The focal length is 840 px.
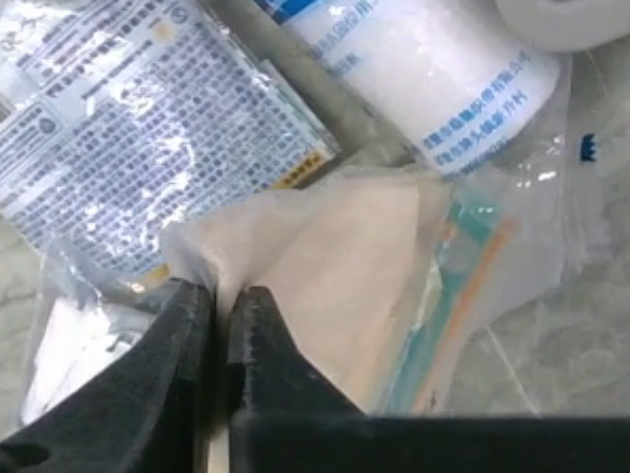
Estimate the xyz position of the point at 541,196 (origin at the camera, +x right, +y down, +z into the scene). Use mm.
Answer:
(46, -8, 173)

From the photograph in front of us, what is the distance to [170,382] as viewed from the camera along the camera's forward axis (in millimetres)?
97

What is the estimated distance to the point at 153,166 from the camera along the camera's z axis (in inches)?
6.87

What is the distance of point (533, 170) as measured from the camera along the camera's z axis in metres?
0.17

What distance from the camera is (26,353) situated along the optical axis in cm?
21.5

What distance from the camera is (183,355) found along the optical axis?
107mm

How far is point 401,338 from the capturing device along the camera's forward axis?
0.17m

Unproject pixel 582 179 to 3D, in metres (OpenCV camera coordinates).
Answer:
(0.056, -0.012, 0.179)

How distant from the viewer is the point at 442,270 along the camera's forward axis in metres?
0.17

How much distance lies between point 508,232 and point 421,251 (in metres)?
0.02

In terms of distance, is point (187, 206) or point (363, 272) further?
point (187, 206)

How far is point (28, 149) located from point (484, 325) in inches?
4.35

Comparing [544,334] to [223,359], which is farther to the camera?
[544,334]

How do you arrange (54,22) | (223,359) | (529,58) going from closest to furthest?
(223,359)
(529,58)
(54,22)

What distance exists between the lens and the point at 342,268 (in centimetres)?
15.5

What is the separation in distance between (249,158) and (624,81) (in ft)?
0.26

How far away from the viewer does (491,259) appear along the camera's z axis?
0.557 feet

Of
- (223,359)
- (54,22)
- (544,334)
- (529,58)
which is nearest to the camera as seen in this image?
(223,359)

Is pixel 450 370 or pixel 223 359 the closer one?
pixel 223 359

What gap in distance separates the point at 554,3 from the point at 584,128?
0.158 feet

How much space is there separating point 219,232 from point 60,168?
57 millimetres

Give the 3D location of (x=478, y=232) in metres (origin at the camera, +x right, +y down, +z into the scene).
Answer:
(0.032, -0.001, 0.167)
